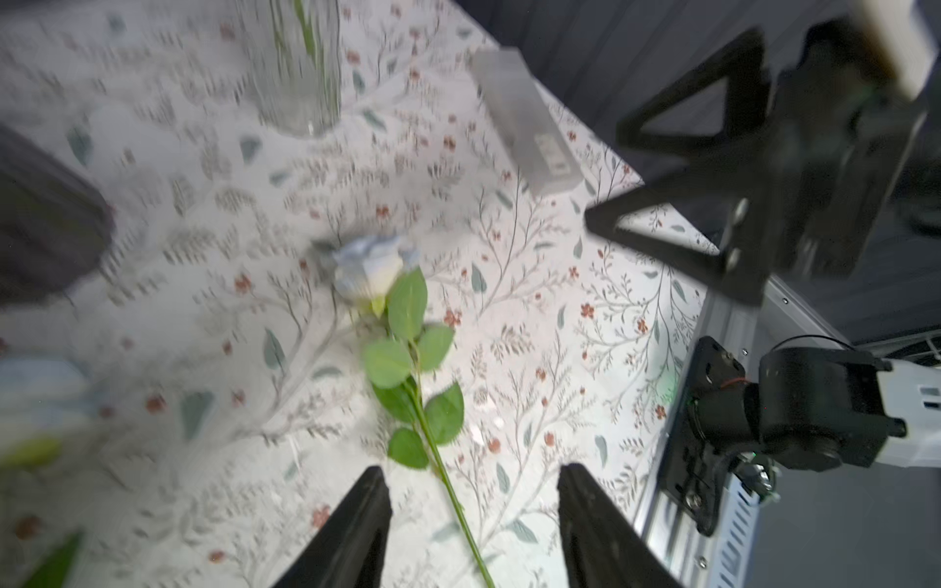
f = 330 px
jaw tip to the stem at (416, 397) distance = 0.19 m
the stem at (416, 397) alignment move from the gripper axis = left 0.04 m, down 0.11 m
